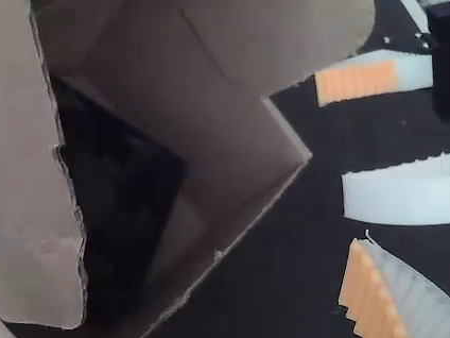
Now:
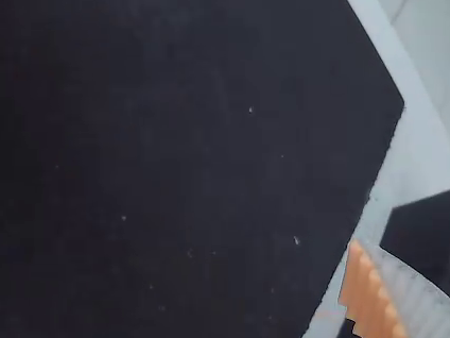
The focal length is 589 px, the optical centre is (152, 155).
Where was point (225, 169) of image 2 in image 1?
hidden
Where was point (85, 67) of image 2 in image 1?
[318, 230]
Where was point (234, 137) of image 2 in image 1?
hidden
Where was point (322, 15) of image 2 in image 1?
out of view
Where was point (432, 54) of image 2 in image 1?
out of view
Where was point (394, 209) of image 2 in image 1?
out of view
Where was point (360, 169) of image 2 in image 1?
out of view
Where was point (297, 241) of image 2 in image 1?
out of view
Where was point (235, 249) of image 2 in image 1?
out of view
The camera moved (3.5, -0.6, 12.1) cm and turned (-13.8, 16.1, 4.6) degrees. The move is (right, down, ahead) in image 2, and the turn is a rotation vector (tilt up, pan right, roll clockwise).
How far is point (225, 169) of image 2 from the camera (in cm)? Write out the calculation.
In image 1: hidden, so can't triangulate
Estimated depth ≈ 33.5 cm
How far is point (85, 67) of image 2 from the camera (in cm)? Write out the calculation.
In image 1: (318, 230)
Lens distortion: too large to triangulate
Estimated depth ≈ 28.7 cm
